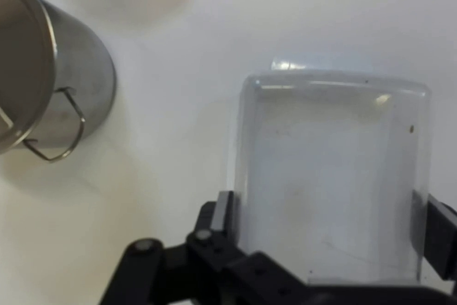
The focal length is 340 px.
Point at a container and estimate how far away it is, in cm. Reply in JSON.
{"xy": [331, 167], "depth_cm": 20.7}
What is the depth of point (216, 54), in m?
0.215
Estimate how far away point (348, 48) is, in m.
0.205
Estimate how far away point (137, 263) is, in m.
0.101
